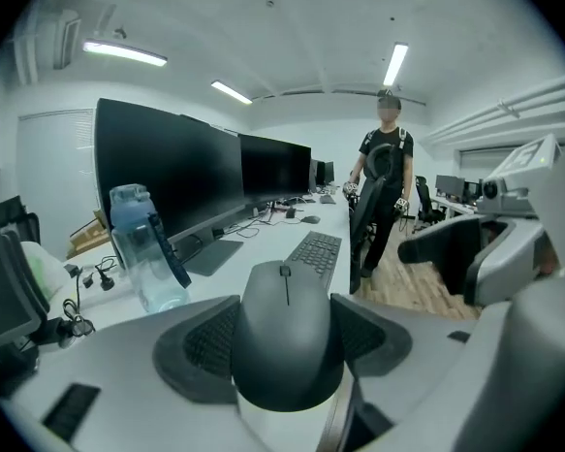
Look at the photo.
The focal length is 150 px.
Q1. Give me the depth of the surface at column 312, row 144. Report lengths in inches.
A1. 139 inches.

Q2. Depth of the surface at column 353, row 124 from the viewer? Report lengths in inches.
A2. 122 inches.

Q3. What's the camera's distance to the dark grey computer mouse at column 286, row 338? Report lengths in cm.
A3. 7 centimeters.

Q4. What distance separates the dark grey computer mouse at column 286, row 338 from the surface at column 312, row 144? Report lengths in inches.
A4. 165 inches.

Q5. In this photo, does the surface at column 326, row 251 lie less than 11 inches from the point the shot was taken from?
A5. Nope.

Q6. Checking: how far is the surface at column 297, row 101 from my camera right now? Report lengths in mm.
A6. 3293 millimeters.

